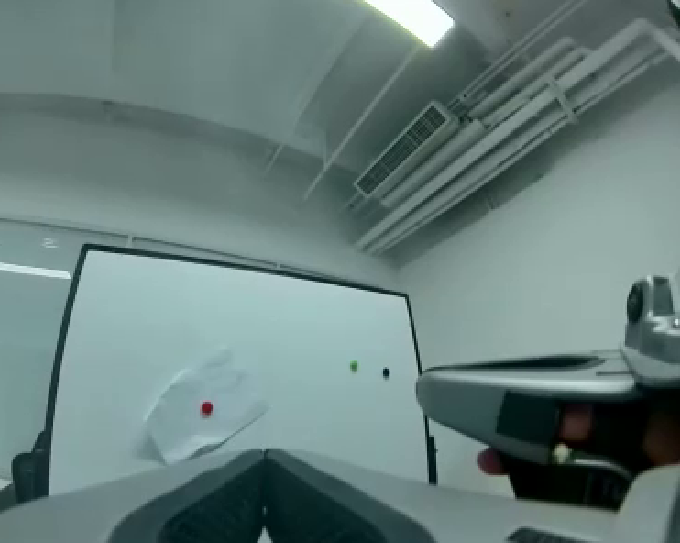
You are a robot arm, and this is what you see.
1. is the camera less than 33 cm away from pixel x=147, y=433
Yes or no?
no
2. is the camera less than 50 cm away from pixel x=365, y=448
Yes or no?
no
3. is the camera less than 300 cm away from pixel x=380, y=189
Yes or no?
yes
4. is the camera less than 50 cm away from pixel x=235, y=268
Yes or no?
no
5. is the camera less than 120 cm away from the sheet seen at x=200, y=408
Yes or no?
yes
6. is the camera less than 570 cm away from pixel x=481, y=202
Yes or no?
yes
